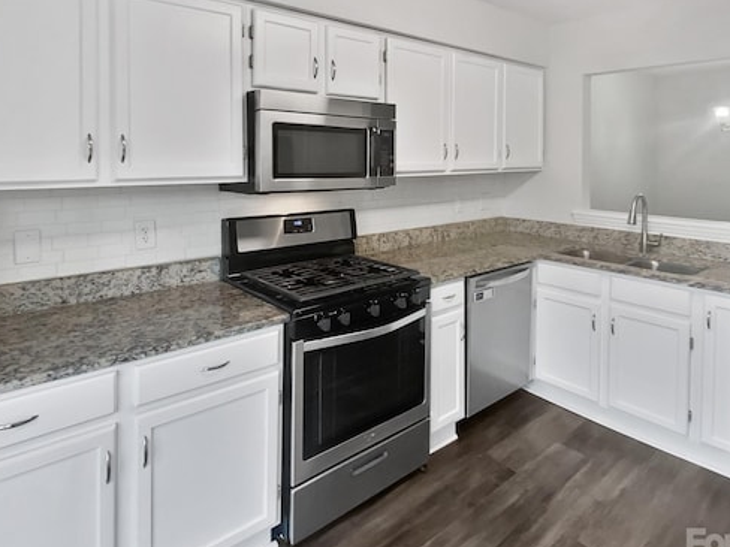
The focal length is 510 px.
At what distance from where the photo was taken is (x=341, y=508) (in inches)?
86.4

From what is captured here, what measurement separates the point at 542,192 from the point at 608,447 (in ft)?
6.28

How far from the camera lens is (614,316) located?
2.92m

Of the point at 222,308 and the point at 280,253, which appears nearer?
the point at 222,308

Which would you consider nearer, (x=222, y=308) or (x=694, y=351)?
(x=222, y=308)

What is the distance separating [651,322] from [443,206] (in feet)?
4.93

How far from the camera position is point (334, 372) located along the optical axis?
6.90ft

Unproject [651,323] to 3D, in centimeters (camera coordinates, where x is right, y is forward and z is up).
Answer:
(154, 276, -27)

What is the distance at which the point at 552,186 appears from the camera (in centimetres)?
384

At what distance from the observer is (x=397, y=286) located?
2293 millimetres

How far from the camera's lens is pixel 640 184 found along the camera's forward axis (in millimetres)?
6249

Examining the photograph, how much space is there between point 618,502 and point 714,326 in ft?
3.21

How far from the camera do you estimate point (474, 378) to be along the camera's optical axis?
290cm

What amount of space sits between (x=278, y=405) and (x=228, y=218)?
3.15 feet

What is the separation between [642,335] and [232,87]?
2460 mm

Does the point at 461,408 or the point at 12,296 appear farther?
the point at 461,408

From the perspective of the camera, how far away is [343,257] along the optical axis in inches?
111

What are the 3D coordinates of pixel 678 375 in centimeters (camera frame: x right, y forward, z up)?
(164, 269, -53)

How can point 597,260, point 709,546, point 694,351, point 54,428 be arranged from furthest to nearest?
1. point 597,260
2. point 694,351
3. point 709,546
4. point 54,428

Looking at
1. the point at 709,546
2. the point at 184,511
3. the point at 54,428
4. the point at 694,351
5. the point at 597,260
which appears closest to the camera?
the point at 54,428

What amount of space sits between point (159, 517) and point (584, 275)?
2.51 meters

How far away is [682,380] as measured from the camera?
8.78 feet

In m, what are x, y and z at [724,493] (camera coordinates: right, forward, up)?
(1.70, 2.45, -1.04)
